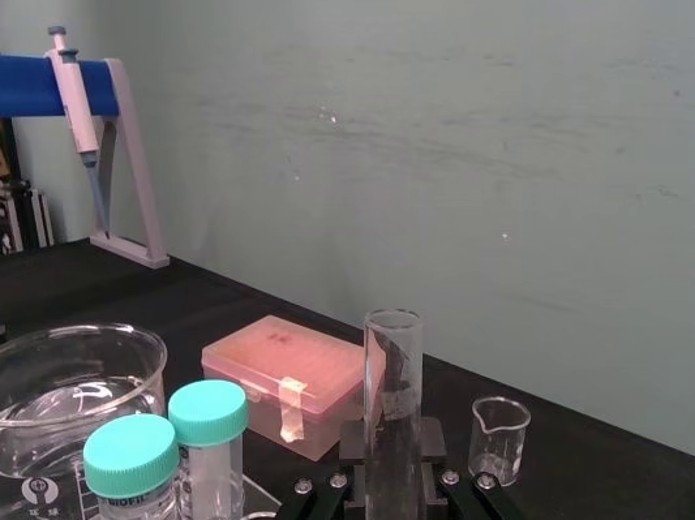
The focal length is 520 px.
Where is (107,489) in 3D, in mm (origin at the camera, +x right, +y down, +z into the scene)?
(-90, 87, 195)

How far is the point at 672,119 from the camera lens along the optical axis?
578 mm

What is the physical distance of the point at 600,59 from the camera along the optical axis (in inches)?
23.93

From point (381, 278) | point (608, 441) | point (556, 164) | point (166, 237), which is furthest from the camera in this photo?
point (166, 237)

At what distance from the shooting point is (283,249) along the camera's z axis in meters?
1.033

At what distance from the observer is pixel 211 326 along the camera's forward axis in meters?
0.564

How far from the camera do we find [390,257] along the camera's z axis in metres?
0.877

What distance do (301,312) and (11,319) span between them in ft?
1.041

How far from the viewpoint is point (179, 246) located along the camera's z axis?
1254 mm

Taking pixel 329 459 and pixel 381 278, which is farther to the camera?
pixel 381 278

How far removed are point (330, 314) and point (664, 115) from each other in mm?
644

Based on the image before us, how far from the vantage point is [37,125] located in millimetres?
1558

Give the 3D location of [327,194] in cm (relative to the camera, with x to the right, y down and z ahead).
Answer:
(-3.5, -11.7, 92.5)

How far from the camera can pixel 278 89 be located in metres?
0.932

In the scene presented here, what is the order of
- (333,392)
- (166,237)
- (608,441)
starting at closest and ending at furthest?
(333,392) → (608,441) → (166,237)

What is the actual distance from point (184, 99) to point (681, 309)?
38.85 inches

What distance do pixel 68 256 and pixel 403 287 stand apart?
522 mm

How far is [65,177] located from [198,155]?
653 mm

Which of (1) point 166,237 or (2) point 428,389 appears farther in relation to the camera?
(1) point 166,237

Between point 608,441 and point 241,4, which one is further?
point 241,4

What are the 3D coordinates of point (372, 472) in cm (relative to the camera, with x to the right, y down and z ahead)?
(0.7, 6.4, 15.4)

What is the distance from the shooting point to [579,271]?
2.253 feet

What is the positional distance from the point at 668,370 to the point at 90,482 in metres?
0.685
